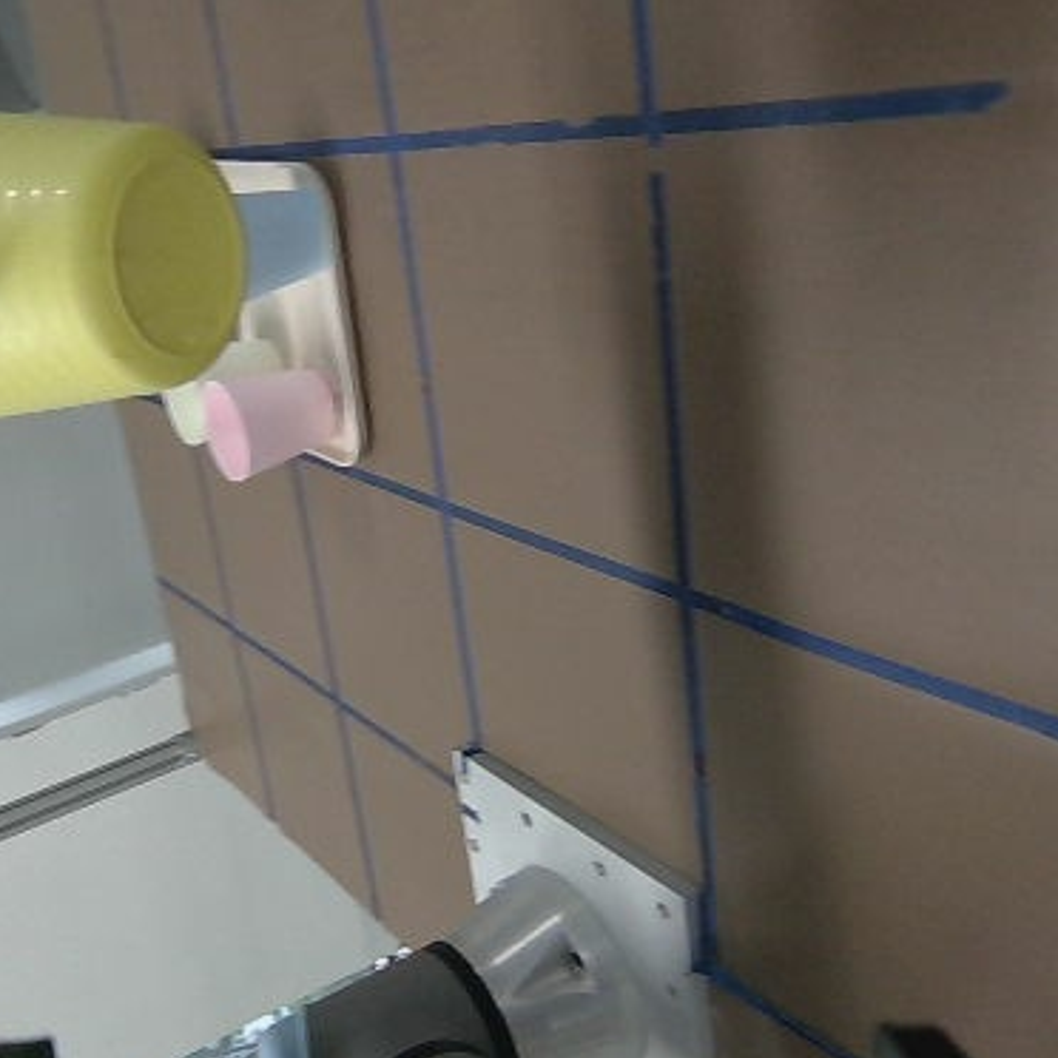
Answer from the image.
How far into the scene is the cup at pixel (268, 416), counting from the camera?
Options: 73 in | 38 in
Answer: 38 in
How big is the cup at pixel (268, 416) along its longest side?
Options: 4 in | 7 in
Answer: 4 in
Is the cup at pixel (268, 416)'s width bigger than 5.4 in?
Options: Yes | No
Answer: No
